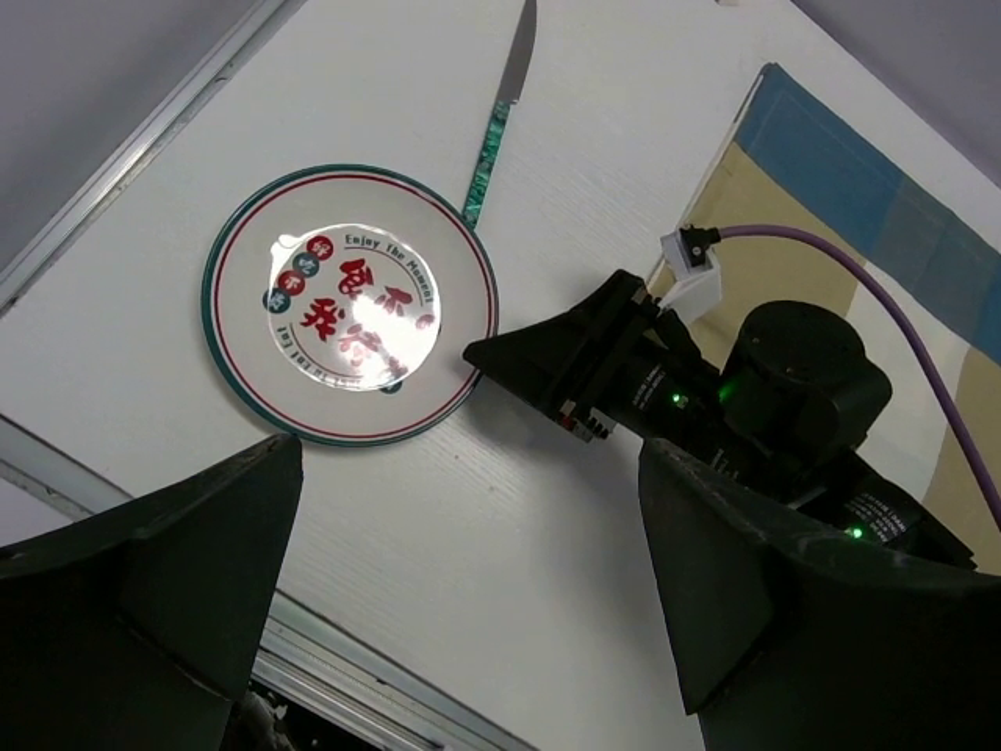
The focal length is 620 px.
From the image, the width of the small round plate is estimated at 20cm.
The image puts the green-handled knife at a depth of 51cm.
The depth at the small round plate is 44cm.
